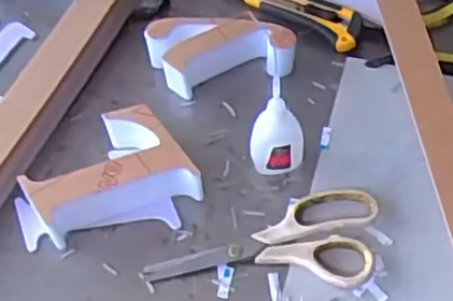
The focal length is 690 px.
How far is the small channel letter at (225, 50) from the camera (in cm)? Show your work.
Opposite edges: (148, 55), (295, 55)
Actual size ≈ 14.0 cm
Size in pixels = 295 - 148 = 147 px
Distance from the camera = focal length × actual size / size in pixels = 690 × 14.0 / 147 = 65.7 cm
